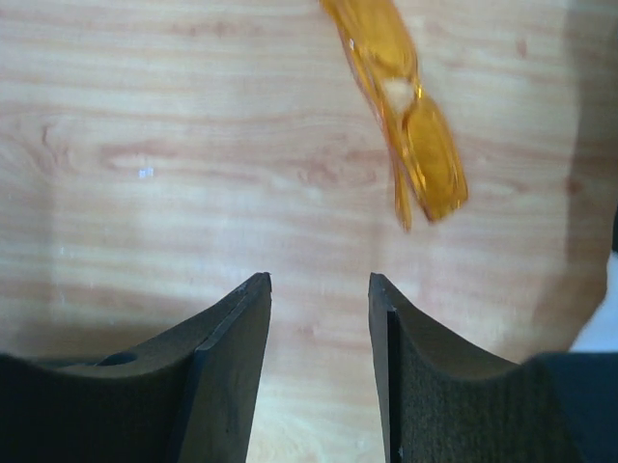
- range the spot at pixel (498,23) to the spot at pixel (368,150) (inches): 4.0
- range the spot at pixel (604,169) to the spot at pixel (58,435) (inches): 10.8
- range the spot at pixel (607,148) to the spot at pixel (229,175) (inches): 8.8
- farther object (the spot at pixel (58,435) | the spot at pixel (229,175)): spot at pixel (229,175)
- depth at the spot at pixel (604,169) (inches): 9.0
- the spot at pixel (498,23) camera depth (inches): 8.9
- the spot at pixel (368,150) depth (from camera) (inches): 9.7
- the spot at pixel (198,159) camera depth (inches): 10.3
